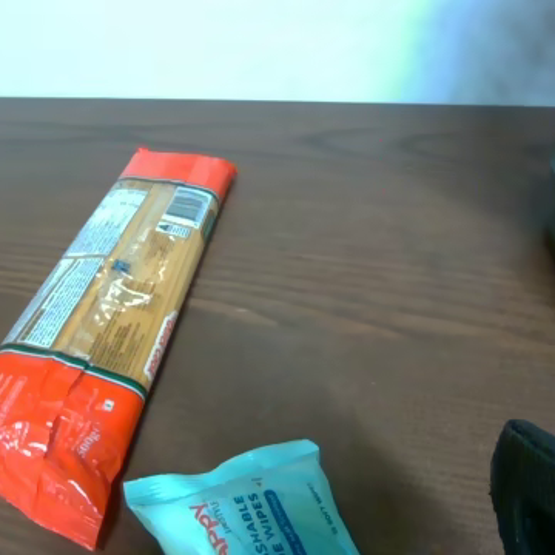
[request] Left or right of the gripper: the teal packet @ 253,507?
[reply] right
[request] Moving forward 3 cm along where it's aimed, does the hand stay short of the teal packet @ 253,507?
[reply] yep
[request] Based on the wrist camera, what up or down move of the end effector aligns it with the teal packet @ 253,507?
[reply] down 8.2 cm
